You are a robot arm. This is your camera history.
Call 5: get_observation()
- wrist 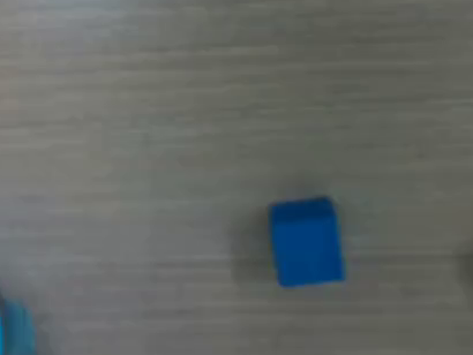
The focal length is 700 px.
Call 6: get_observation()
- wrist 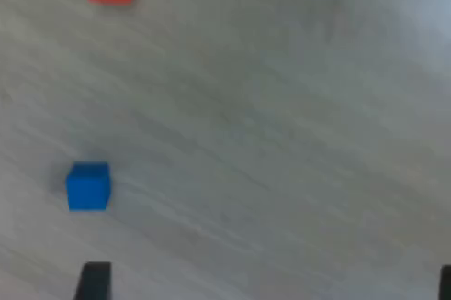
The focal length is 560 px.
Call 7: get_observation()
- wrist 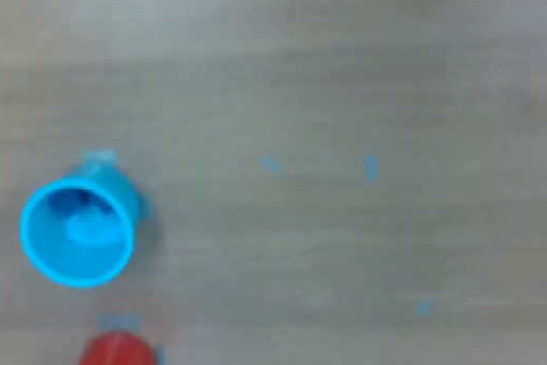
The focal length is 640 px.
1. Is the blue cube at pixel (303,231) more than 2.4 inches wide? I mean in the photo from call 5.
No.
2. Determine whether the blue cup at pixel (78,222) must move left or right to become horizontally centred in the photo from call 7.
Right.
